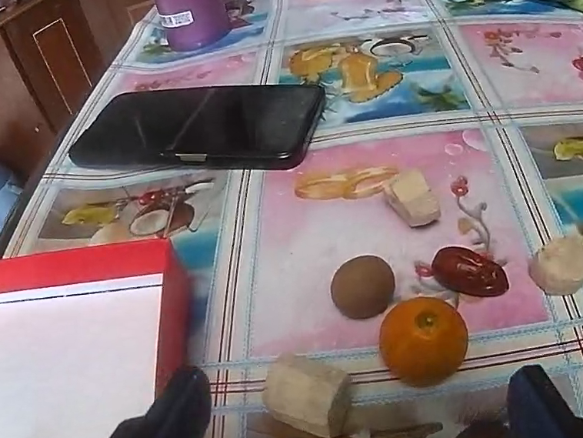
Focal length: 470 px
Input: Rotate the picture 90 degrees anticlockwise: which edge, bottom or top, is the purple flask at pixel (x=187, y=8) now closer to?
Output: bottom
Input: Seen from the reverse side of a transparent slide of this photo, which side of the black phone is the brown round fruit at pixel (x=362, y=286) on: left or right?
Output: left
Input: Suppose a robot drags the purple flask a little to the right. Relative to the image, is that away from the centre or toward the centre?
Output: toward the centre
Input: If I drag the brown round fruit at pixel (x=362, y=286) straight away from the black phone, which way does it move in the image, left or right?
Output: right
